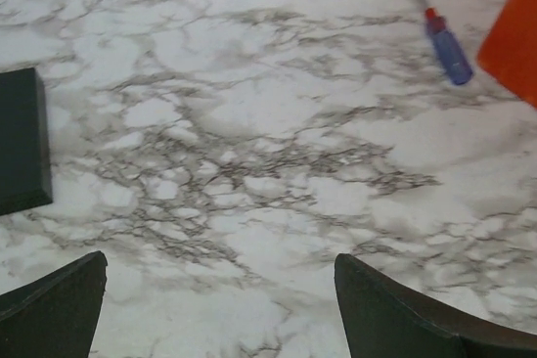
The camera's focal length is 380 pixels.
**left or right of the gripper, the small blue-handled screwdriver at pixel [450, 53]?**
right

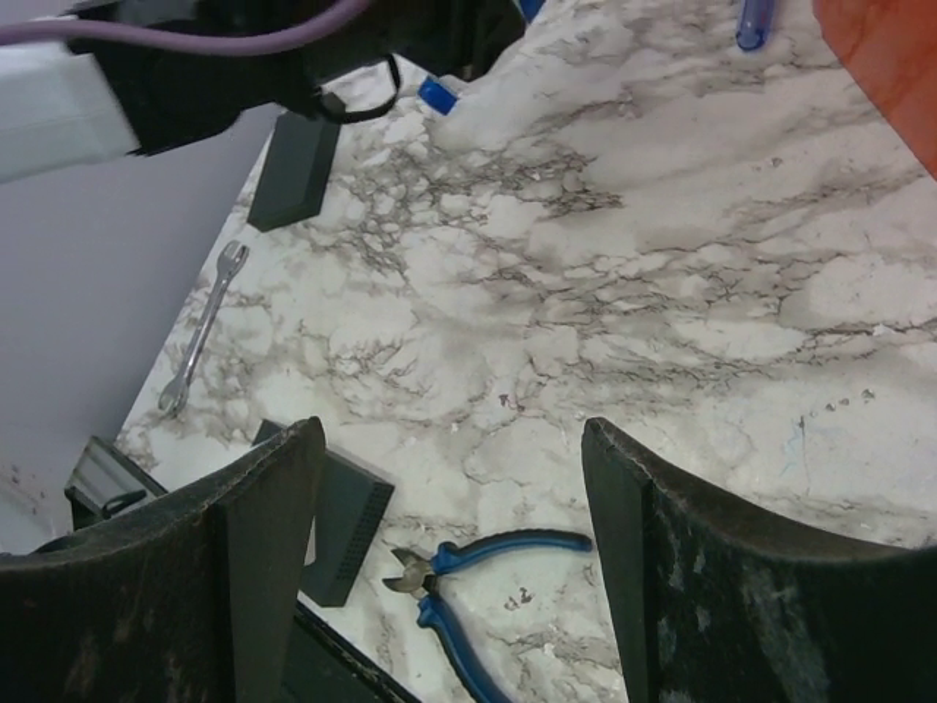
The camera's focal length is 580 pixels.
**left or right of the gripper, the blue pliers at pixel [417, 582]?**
left

